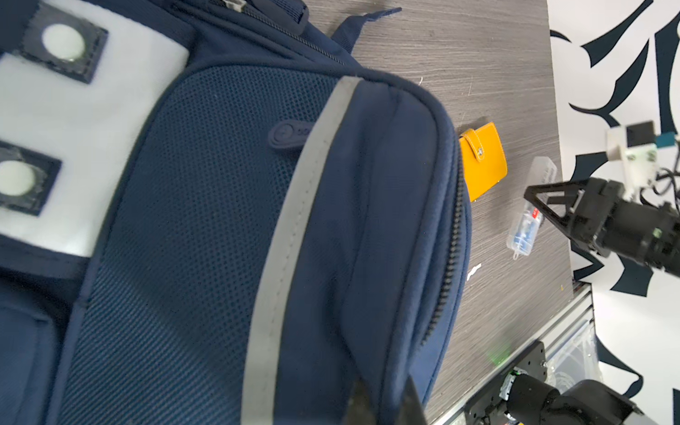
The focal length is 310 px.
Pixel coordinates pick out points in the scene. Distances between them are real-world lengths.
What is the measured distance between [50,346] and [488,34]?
0.534 metres

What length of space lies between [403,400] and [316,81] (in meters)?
0.116

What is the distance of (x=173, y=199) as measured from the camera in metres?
0.147

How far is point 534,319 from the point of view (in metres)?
0.492

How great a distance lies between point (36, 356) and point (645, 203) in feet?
1.561

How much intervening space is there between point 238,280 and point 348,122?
0.070m

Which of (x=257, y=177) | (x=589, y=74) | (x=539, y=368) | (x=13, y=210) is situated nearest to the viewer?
(x=257, y=177)

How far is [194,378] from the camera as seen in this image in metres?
0.122

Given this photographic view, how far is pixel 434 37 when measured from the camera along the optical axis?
377 mm

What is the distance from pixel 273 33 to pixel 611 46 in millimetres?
607

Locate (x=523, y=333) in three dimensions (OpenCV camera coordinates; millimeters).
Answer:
(307, 189, 474)

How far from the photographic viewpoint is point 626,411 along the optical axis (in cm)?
31.0

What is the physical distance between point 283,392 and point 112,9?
187 mm

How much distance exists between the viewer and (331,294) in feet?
0.338

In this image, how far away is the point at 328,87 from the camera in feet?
0.428

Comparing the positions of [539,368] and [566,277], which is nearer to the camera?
[539,368]

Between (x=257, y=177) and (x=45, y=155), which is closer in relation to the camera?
(x=257, y=177)

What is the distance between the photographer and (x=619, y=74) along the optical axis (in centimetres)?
48.2

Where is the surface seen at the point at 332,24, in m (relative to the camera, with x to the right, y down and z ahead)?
(-0.005, -0.174, 0.312)

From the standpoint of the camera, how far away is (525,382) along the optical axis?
414mm

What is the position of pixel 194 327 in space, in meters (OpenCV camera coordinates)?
(-0.056, 0.042, 0.127)

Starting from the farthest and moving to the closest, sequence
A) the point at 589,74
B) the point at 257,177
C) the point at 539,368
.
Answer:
the point at 589,74 > the point at 539,368 > the point at 257,177
